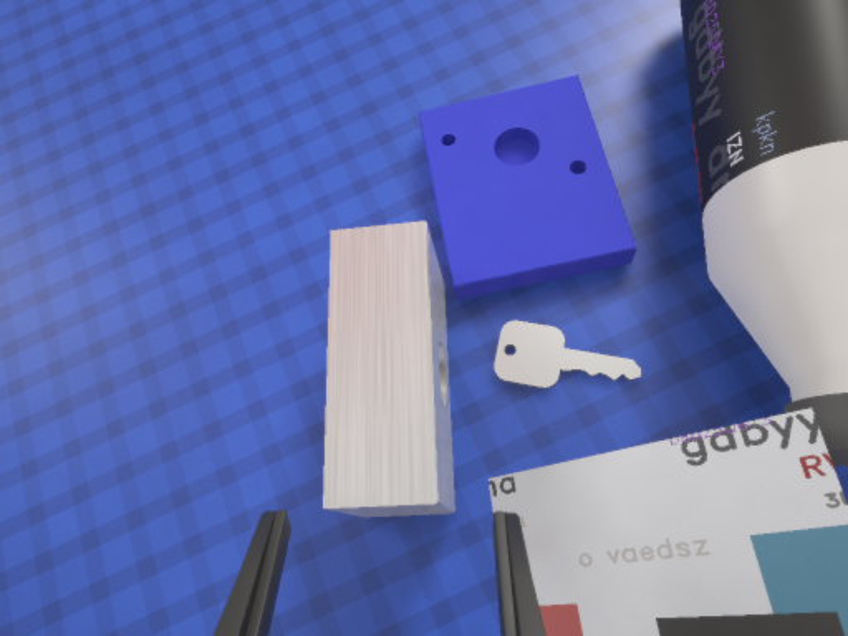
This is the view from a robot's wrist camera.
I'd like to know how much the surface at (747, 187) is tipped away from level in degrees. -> 55
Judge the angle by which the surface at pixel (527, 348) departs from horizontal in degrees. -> 0
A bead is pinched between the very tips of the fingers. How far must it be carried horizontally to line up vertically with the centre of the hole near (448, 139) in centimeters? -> 13
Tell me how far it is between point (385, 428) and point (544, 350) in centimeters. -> 7
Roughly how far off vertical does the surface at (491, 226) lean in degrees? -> 90
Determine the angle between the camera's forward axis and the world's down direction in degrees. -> 23
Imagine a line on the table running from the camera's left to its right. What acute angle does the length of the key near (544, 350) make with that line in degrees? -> 13
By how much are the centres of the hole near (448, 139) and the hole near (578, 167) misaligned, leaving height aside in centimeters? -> 5
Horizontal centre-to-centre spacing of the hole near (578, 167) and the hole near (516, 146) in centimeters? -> 2
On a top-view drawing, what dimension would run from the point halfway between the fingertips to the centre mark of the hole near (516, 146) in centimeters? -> 13
